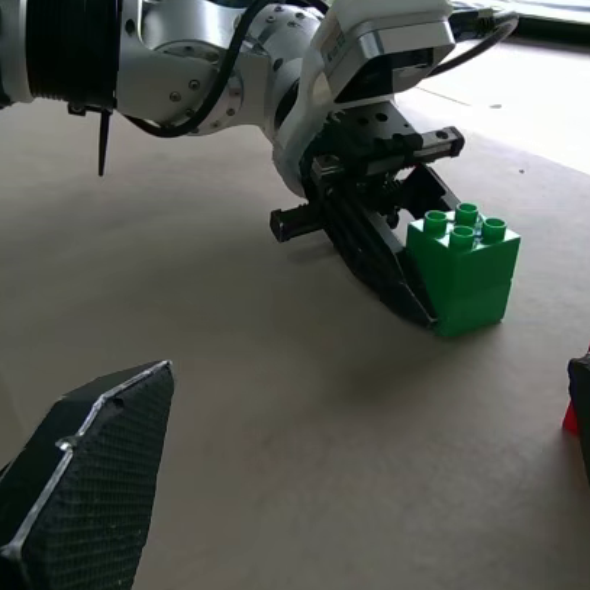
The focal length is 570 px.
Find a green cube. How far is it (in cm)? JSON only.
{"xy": [464, 251], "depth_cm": 21.9}
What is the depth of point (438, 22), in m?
0.22
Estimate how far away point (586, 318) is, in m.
0.24
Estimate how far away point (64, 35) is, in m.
0.27
